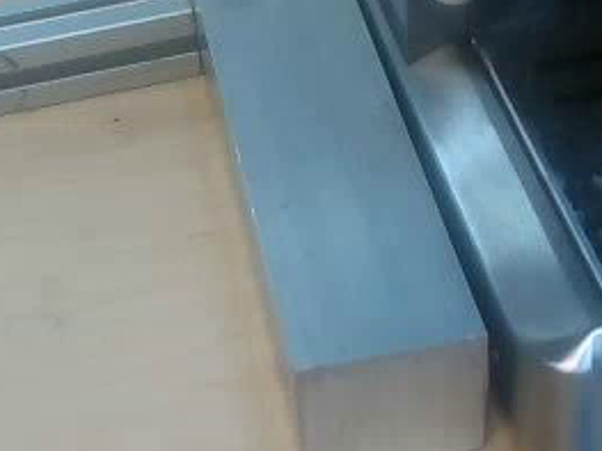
Let me know the depth of the point at (541, 230).
roughly 37.0 cm
Checking: how far is the machine located at (550, 383) from my camera right now?
roughly 34.9 cm
What's the distance from my viewpoint to the point at (406, 37)?
roughly 42.2 cm
